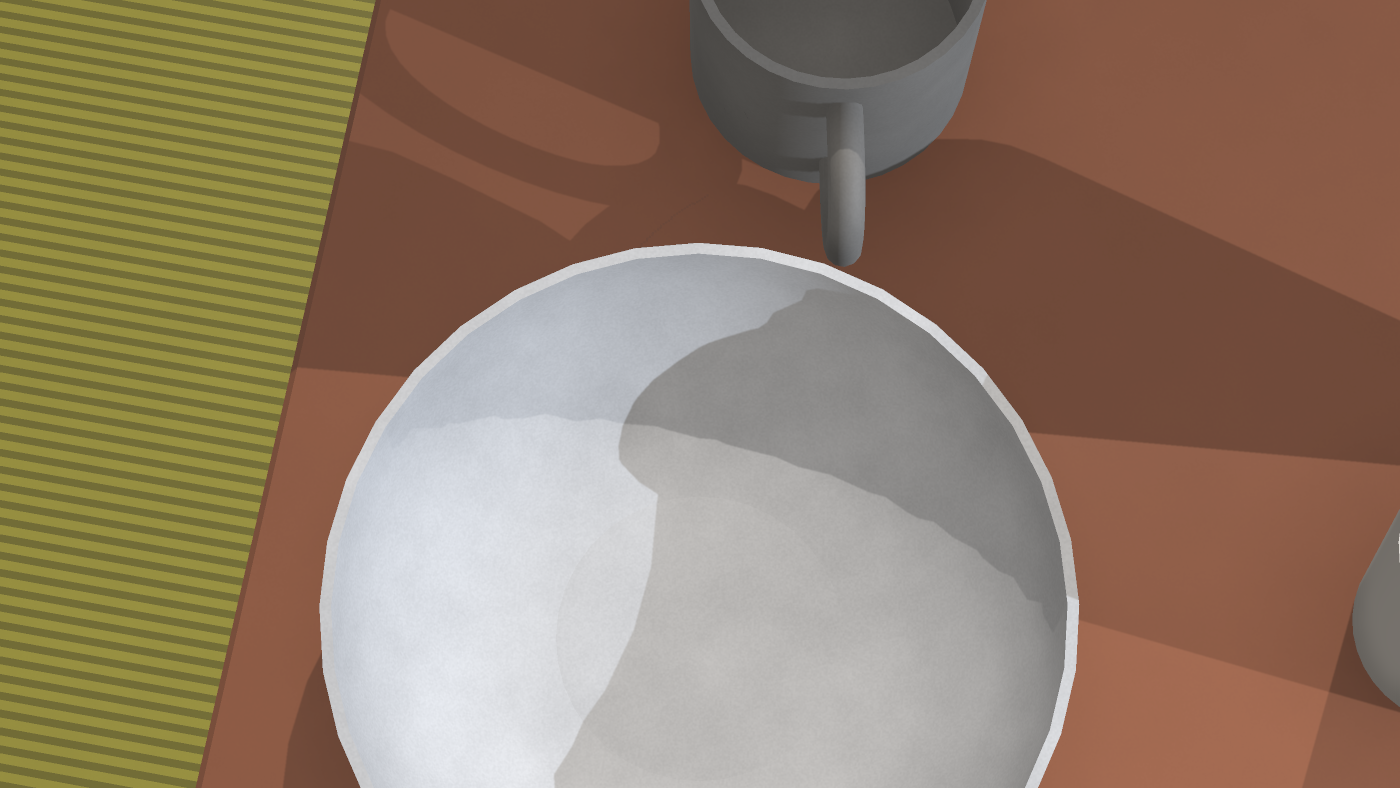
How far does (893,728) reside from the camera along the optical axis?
73.0cm

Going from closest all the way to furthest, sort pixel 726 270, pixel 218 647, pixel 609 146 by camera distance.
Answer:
pixel 726 270 < pixel 609 146 < pixel 218 647

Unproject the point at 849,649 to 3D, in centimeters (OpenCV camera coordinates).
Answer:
(4.1, 7.0, 73.9)

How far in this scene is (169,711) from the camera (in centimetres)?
155.1

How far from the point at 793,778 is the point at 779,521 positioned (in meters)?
0.071

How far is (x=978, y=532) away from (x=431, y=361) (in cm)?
15.4

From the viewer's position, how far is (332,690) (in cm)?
68.7

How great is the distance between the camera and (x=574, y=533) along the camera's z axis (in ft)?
2.450

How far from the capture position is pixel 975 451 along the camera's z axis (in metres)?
0.724

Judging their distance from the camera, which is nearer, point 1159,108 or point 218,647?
point 1159,108

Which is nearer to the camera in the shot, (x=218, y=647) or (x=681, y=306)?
(x=681, y=306)

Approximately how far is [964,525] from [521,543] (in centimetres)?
12.2

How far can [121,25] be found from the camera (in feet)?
5.436

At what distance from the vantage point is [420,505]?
0.727 m

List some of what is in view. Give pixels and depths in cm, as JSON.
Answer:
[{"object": "bowl", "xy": [699, 545], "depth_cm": 74.7}]

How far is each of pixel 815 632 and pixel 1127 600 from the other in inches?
3.44

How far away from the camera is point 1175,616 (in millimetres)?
745

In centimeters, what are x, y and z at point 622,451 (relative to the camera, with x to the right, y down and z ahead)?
(-2.2, 1.6, 75.1)
